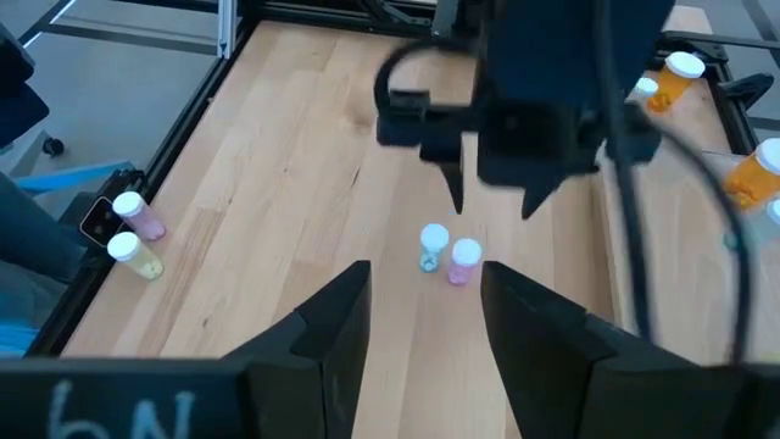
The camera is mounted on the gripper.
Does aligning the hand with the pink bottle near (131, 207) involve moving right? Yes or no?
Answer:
No.
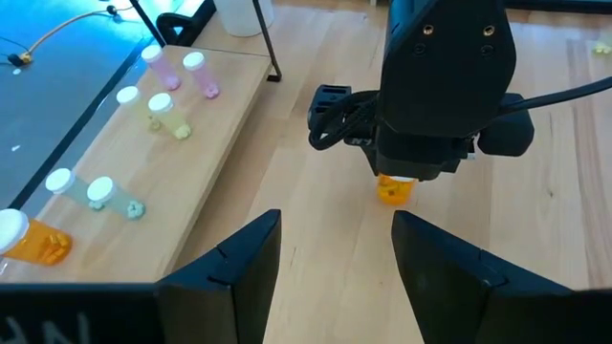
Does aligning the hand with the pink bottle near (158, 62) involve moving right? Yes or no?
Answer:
No.
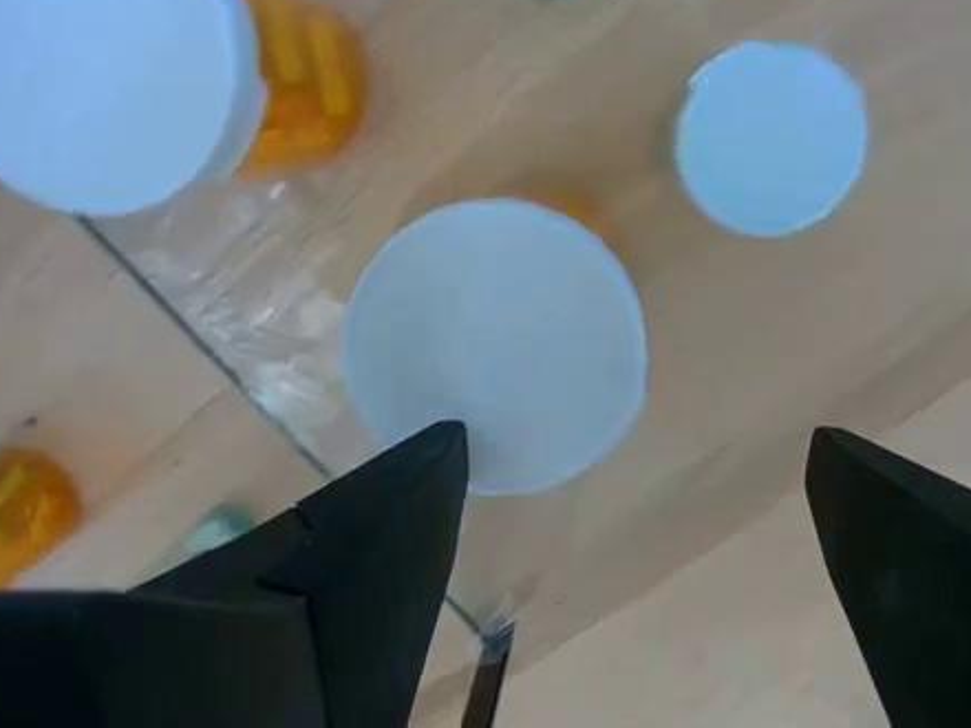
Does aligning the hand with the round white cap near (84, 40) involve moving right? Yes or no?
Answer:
No.
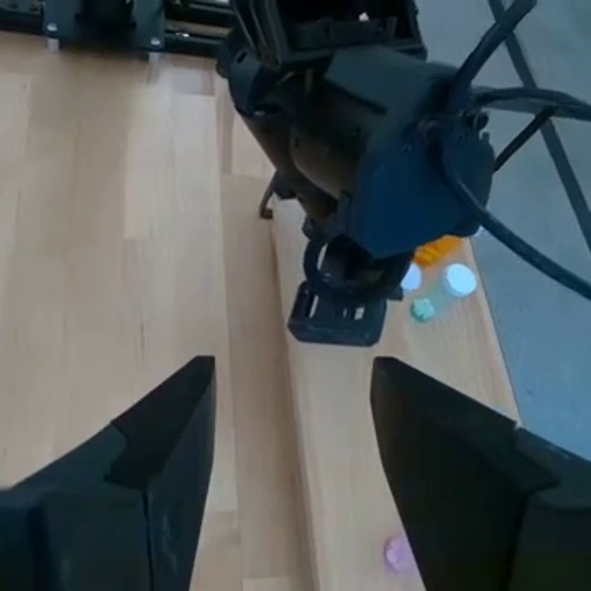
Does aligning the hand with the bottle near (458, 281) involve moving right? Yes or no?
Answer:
Yes.
